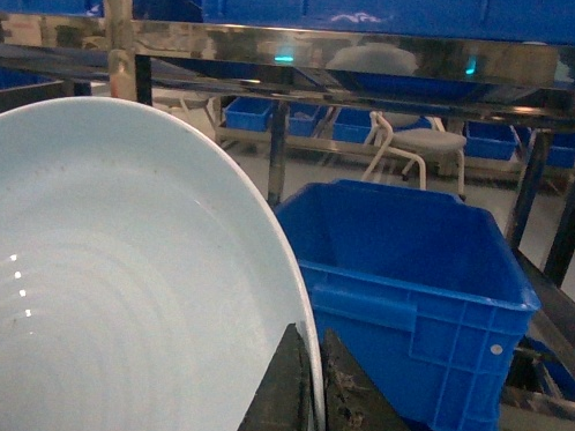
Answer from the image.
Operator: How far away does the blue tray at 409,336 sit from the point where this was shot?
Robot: 0.455 m.
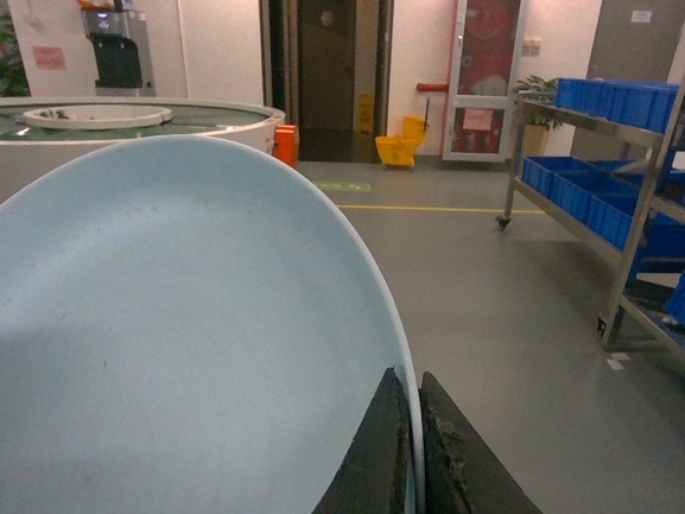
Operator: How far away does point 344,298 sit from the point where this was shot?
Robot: 0.115 m.
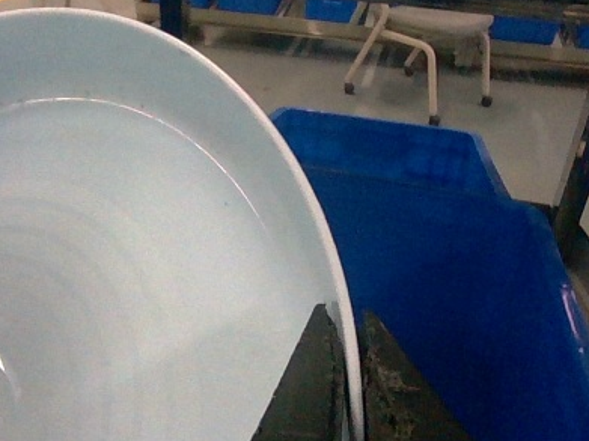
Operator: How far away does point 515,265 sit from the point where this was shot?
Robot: 0.541 m.
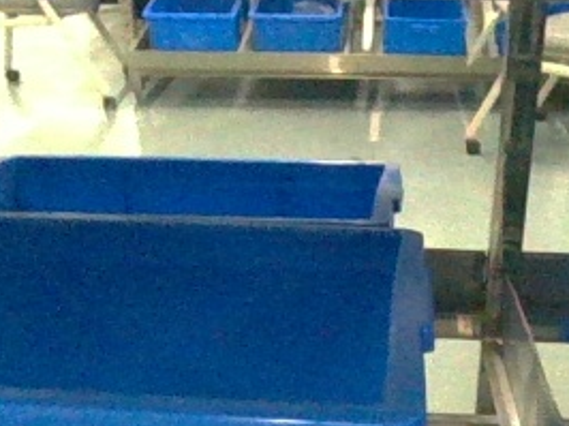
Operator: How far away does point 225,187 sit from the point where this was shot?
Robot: 1.045 m.
